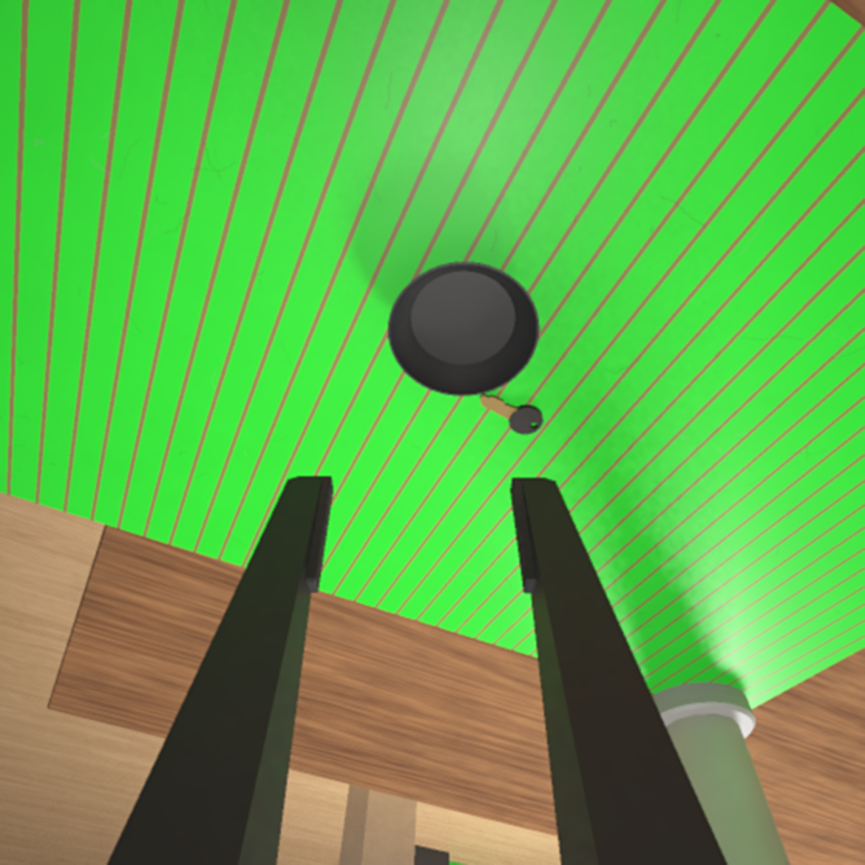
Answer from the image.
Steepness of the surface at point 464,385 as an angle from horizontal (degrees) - 60°
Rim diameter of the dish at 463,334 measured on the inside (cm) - 6.7 centimeters
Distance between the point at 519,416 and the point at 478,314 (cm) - 6.6 centimeters
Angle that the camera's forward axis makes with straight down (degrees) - 39°
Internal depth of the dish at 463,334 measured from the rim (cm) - 1.4 centimeters
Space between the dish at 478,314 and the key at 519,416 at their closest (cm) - 1.7 centimeters
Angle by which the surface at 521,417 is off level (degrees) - 1°
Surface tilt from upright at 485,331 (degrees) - 90°
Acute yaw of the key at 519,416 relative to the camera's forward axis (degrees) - 52°
